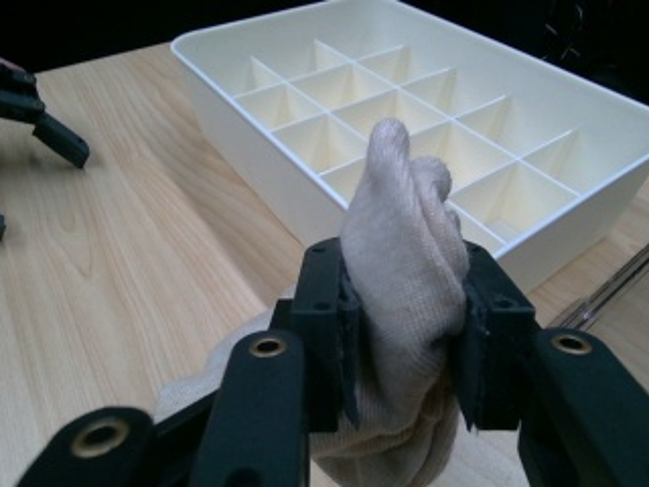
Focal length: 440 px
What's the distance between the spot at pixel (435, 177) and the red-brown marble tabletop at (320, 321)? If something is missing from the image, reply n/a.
n/a
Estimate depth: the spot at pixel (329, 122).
~0.307 m
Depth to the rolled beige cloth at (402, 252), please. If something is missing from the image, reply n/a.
~0.080 m
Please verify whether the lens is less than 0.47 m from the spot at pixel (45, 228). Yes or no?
yes
